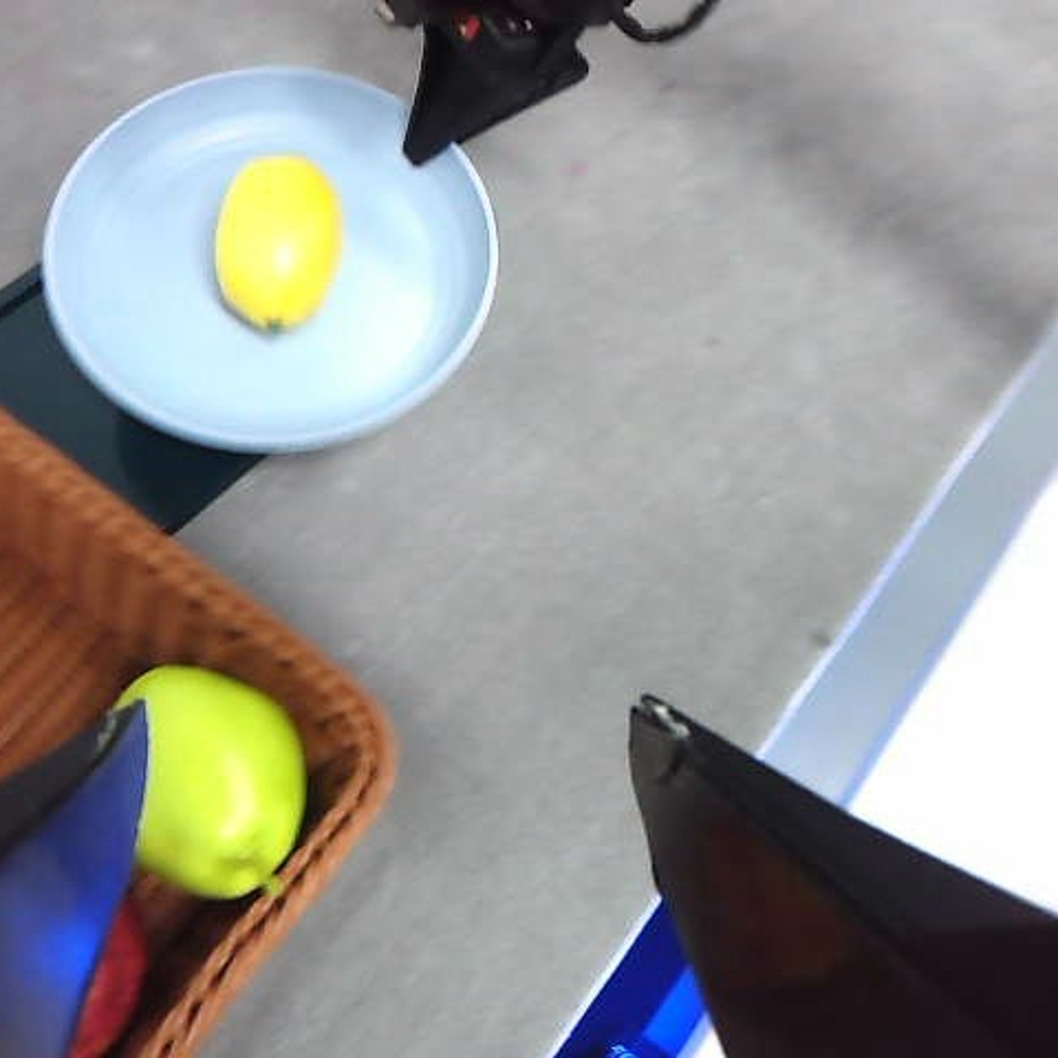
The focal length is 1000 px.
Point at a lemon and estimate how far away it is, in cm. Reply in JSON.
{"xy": [281, 214], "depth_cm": 46.7}
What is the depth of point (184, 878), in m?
0.327
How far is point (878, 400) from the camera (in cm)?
49.4
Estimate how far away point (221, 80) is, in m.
0.537
